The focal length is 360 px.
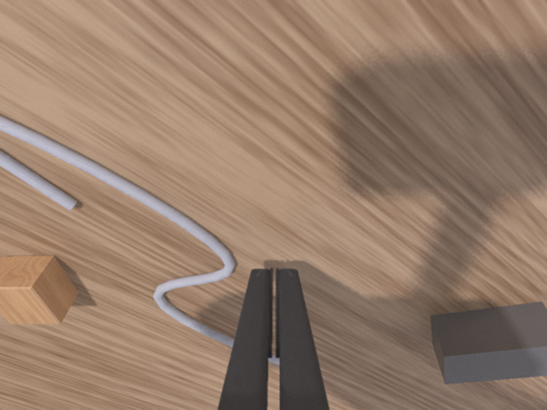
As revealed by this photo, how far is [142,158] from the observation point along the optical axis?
105 mm

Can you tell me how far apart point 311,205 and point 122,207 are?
0.202 feet

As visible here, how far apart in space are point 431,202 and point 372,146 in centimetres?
2.8

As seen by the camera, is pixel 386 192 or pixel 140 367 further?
pixel 140 367

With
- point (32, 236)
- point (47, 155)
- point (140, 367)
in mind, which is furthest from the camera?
point (140, 367)

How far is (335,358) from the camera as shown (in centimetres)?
17.2

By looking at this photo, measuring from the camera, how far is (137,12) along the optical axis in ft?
0.26

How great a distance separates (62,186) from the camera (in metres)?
0.11

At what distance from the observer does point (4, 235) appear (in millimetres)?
128

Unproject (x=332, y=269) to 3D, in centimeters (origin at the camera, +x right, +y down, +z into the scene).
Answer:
(2.2, 2.4, 13.1)

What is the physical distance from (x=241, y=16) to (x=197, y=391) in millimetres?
195

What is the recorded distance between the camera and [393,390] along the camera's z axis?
190 mm

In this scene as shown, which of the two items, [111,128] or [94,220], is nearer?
[111,128]

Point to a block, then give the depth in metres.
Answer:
(34, 289), 0.123 metres

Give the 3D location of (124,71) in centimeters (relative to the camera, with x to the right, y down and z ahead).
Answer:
(-3.7, -3.3, 8.9)

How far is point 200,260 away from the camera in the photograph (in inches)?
5.18

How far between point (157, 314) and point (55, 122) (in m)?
0.09

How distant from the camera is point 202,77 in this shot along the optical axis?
8.9cm
